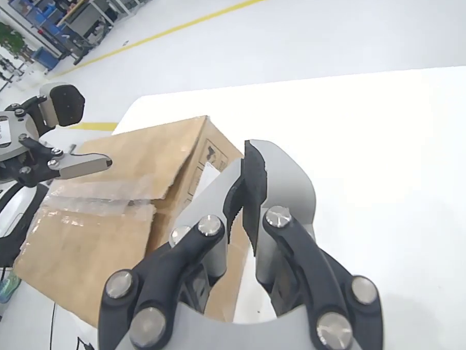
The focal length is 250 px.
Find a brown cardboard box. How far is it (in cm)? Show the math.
Location: (95, 225)
Edge pixels: (41, 291), (188, 119)
Span in the image = √((188 - 41)² + (291 - 119)²) = 226 px
Actual span ≈ 28.1 cm
Distance from the camera = focal length · actual span / span in the image = 250 · 28.1 / 226 = 31.1 cm
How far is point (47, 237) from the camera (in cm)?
34.7
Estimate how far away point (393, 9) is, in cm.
131.8
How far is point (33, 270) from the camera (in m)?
0.327
